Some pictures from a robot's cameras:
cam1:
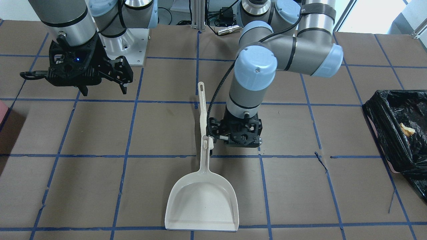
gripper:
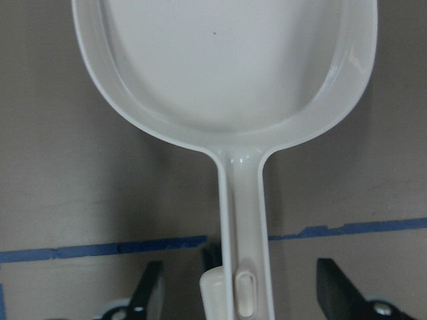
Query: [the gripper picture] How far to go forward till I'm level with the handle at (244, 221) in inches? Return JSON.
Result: {"estimate_in": 1.8}
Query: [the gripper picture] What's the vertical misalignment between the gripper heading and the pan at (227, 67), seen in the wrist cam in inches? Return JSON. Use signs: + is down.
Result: {"down_in": -5.0}
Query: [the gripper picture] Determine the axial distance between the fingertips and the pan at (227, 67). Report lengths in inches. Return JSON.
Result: {"estimate_in": 4.8}
